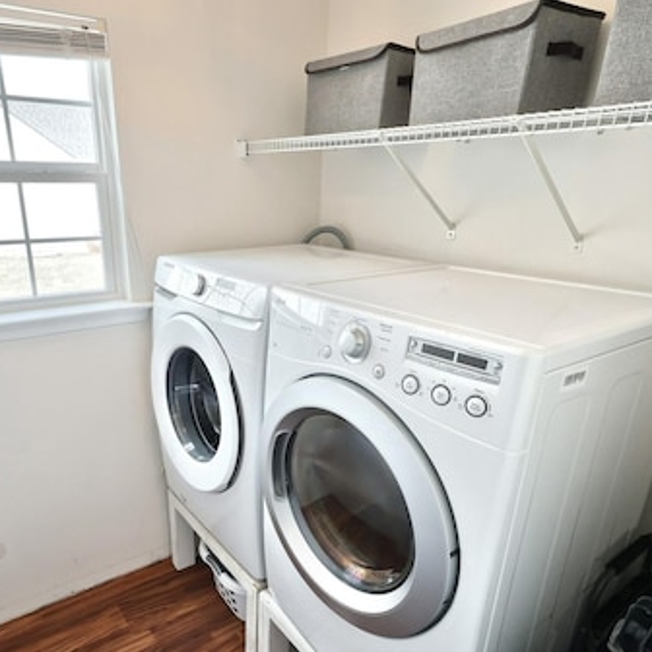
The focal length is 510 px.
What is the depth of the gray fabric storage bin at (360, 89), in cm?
151.1
